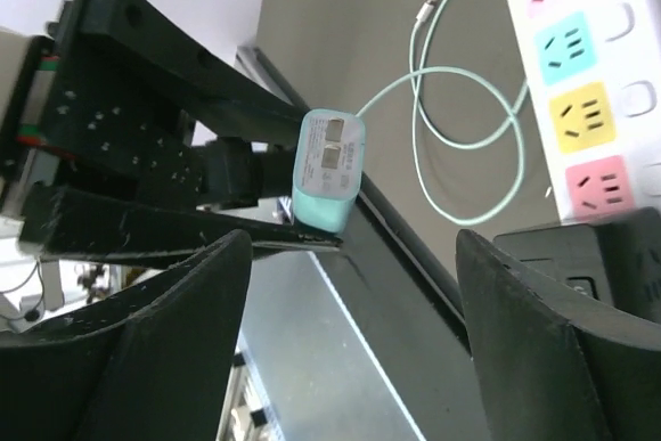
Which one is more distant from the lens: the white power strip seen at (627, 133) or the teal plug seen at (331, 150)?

white power strip

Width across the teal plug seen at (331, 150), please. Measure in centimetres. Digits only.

2.7

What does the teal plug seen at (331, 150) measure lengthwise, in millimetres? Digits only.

50

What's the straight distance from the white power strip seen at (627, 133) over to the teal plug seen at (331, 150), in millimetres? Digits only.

156

